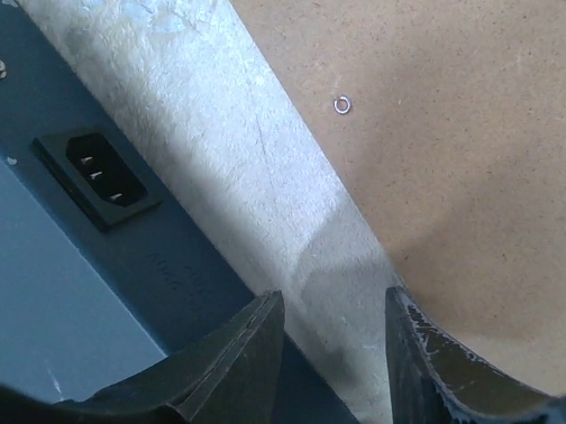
- Depth-wise, which is further back, pixel (231, 3) or pixel (82, 111)?
[1] pixel (231, 3) [2] pixel (82, 111)
- [2]
- Guess how far pixel (147, 385) is from the lens.
[1] 7.9cm [2] 1.0cm [3] 1.9cm [4] 3.9cm
- [1]
- Which one is farther, camera-wise: pixel (200, 239) or pixel (353, 205)?
[1] pixel (200, 239) [2] pixel (353, 205)
- [1]
